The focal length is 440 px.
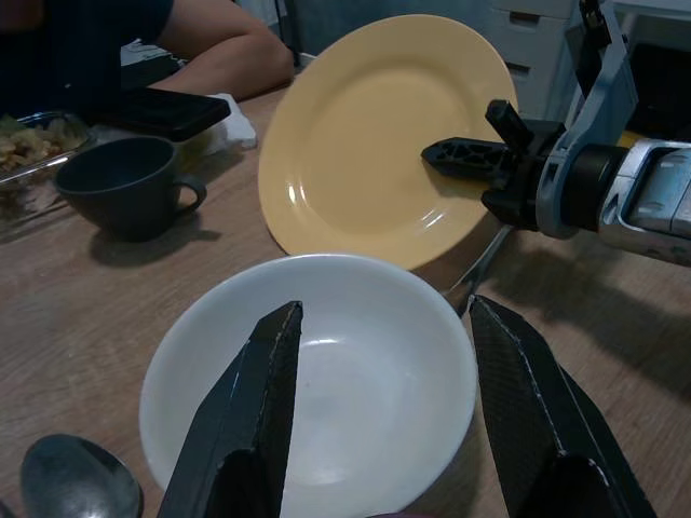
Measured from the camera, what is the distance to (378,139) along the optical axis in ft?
1.16

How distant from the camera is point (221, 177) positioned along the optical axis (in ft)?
1.46

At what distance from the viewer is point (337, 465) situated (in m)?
0.21

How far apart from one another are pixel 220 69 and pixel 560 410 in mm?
617

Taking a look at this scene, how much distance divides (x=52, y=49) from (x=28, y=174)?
23.0cm

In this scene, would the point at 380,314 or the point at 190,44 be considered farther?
the point at 190,44

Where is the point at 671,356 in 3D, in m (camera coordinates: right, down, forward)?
(0.183, 0.055, 0.247)

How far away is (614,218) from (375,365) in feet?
0.46

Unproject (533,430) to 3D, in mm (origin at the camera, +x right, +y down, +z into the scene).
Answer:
(31, 28, 72)

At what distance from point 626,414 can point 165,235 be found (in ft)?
1.17

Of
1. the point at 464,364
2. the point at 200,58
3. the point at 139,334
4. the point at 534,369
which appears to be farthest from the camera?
the point at 200,58

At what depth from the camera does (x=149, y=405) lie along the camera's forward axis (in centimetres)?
20.1

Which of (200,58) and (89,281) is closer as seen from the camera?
(89,281)

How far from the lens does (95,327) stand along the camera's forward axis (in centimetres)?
30.9

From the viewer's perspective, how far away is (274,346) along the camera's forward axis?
0.09 m

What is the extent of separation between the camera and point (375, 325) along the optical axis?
0.806 feet

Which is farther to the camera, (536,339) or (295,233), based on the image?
(295,233)

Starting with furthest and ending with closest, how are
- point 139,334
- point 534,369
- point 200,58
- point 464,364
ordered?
1. point 200,58
2. point 139,334
3. point 464,364
4. point 534,369

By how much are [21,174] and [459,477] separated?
1.452 ft

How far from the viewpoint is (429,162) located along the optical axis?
1.031 feet

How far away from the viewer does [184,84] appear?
22.41 inches

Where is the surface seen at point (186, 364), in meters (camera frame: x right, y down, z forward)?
(-0.081, 0.053, 0.223)

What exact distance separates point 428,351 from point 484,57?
8.31 inches
